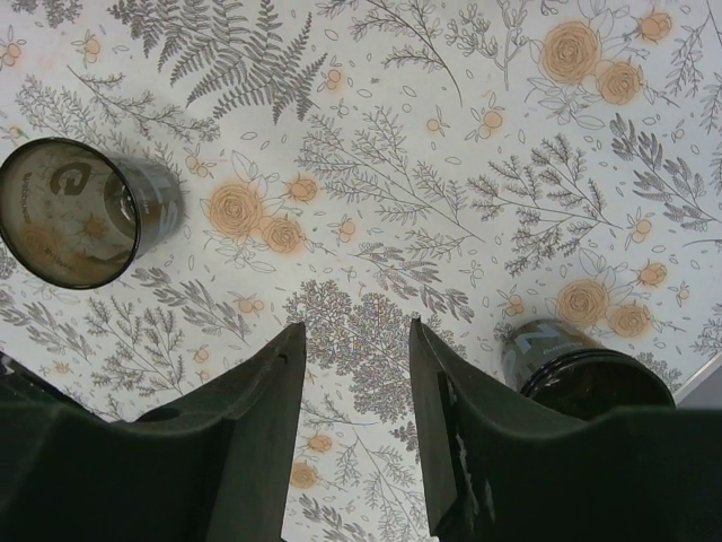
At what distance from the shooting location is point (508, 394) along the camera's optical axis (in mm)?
88

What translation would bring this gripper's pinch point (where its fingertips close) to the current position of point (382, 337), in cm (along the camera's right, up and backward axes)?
(1.9, -3.1, -21.4)

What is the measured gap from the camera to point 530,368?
10.71 inches

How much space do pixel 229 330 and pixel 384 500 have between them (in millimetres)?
210

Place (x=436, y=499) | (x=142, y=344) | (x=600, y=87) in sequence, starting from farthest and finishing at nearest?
(x=142, y=344) → (x=600, y=87) → (x=436, y=499)

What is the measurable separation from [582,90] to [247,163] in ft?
0.806

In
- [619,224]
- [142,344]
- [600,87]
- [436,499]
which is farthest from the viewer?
[142,344]

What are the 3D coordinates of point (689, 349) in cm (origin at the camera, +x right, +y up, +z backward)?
(26.1, -5.8, -34.8)

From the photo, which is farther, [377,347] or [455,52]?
[377,347]

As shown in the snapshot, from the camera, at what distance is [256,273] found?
356mm

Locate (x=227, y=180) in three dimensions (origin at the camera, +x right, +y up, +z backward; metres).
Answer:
(-0.102, 0.073, -0.338)

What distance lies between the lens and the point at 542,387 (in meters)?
0.254

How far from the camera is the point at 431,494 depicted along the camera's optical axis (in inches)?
4.17

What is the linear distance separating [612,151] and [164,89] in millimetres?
329

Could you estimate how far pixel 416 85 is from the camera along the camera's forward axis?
1.025ft

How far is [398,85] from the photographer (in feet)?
1.028

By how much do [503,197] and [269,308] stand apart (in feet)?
0.666

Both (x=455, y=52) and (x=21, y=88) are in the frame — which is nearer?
(x=455, y=52)

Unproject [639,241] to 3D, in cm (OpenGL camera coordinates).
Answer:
(20.9, 2.6, -33.0)

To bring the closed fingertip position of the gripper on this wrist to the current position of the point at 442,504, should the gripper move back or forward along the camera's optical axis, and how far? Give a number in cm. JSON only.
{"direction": "back", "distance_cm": 5.7}

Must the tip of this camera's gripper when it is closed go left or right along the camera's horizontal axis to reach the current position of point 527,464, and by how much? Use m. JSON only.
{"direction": "right", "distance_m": 0.019}

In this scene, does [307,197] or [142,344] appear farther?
[142,344]

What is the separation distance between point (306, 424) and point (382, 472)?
0.083m

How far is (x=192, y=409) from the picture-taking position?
7.8 cm

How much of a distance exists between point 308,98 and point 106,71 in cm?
15.1

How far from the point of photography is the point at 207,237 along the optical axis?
0.351 meters

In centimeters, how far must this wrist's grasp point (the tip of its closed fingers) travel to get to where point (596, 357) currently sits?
16.6
